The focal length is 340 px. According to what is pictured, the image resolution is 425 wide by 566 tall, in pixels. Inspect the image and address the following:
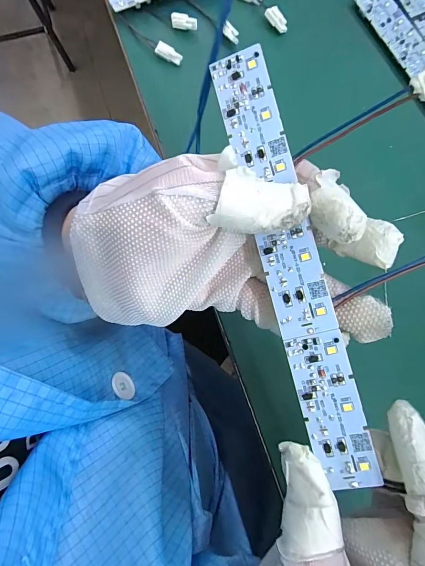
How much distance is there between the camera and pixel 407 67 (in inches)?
12.48

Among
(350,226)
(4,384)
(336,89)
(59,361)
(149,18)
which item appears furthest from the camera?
(336,89)

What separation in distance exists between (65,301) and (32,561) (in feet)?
0.398

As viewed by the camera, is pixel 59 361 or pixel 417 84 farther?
pixel 59 361

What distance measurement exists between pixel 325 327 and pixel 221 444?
290mm

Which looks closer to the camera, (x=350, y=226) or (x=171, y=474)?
(x=350, y=226)

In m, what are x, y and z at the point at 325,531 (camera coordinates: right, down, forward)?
(0.043, 0.095, 0.129)

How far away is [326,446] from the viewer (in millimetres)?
142

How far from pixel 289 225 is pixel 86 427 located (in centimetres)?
16.2

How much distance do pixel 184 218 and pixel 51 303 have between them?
108 millimetres

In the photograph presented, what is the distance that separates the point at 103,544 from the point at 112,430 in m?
0.056

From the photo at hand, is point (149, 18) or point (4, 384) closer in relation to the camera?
point (4, 384)

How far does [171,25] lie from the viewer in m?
0.327

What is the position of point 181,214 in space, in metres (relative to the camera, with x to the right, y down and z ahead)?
(-0.012, -0.027, 0.135)

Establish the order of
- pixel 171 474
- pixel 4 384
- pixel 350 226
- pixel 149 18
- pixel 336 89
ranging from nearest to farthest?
1. pixel 350 226
2. pixel 4 384
3. pixel 171 474
4. pixel 149 18
5. pixel 336 89

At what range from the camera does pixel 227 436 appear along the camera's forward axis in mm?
384

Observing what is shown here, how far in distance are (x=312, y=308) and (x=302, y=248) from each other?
0.085 feet

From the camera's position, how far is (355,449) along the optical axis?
0.139m

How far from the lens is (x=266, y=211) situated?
0.134 metres

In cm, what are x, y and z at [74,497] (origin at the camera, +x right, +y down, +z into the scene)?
(-7.2, 11.1, 17.6)

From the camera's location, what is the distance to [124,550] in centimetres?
16.0

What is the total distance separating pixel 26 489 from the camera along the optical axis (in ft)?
0.486

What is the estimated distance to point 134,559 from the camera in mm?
156
